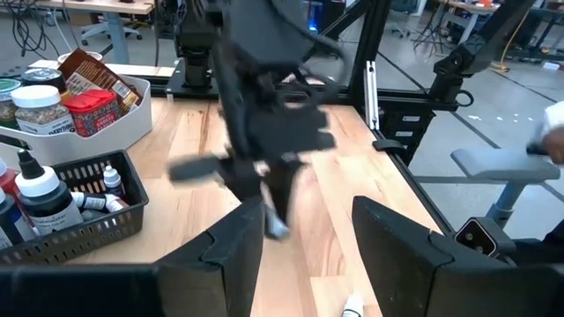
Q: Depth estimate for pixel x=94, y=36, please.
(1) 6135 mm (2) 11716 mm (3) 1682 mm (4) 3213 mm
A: (4)
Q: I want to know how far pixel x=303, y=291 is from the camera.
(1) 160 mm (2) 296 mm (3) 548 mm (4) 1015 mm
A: (2)
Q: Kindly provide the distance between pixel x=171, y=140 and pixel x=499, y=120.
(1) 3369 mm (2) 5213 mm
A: (1)
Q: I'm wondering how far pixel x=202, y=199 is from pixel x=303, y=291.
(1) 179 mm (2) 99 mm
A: (1)
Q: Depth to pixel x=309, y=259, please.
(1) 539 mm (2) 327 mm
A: (2)
